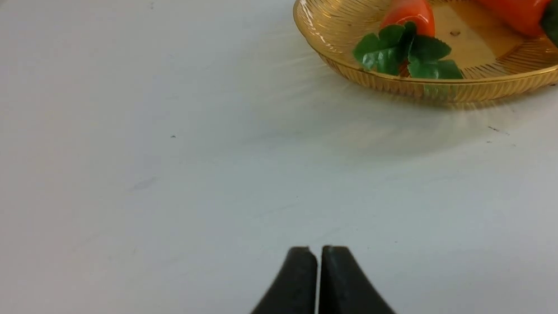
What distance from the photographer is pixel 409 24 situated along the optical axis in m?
0.348

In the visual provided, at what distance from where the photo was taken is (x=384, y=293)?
0.806 feet

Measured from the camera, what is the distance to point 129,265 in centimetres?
29.2

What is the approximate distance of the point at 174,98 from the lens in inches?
16.42

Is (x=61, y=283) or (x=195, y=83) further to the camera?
(x=195, y=83)

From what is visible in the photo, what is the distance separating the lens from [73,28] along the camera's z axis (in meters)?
0.557

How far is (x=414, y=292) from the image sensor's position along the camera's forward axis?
0.243 m

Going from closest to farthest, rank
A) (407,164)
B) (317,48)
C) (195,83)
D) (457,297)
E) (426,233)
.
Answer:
(457,297) → (426,233) → (407,164) → (317,48) → (195,83)

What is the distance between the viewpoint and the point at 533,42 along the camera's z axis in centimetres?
36.9

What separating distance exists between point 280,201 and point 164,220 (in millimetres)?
72

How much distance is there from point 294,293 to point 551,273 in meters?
0.196

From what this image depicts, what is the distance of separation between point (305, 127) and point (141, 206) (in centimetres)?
12.1

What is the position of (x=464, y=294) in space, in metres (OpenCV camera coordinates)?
(0.089, 0.066, 0.237)

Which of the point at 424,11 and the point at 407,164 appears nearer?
the point at 407,164

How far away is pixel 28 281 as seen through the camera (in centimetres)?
29.8

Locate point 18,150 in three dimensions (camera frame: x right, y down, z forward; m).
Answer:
(-0.199, -0.005, 0.400)

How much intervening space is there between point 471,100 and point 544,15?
93mm

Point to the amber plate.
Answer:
(333, 12)
